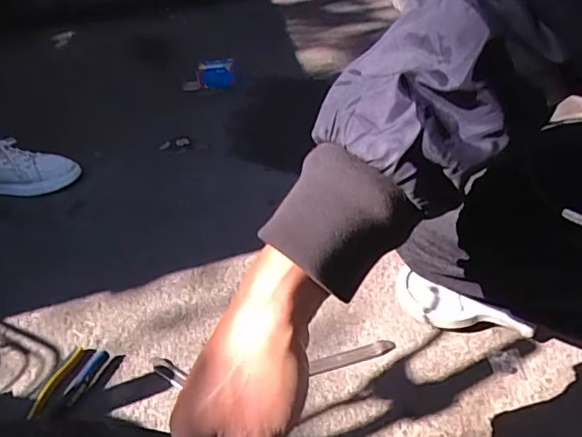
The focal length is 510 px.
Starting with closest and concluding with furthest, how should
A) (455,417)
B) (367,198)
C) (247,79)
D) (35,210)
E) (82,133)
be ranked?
(367,198)
(455,417)
(35,210)
(247,79)
(82,133)

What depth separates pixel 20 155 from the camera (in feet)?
3.289

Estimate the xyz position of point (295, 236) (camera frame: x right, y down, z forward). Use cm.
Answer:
(0.2, 1.0, 27.5)

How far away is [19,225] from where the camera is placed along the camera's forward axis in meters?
0.942

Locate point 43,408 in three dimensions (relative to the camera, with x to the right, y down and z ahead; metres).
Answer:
(-0.291, 0.223, 0.595)

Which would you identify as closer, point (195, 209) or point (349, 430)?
point (349, 430)

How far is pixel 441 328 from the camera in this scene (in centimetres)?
66.2

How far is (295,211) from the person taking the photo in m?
0.283

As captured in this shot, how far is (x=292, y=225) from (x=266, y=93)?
1.197m

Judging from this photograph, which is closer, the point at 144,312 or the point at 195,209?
the point at 144,312

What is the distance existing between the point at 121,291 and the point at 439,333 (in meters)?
0.476

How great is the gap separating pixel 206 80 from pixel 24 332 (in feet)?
2.858

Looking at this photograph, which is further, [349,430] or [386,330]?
[386,330]

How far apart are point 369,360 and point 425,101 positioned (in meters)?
0.441

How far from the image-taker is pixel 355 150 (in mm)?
278

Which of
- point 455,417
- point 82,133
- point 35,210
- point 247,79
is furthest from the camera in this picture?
point 82,133

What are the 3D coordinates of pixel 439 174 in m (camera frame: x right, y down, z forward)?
(0.085, -0.025, 0.290)

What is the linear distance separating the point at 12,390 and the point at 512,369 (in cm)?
63.1

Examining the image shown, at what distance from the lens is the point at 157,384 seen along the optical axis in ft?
2.097

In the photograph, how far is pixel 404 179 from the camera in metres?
0.278

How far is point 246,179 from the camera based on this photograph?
3.330ft

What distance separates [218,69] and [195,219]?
572 mm

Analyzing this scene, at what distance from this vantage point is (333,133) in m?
0.292
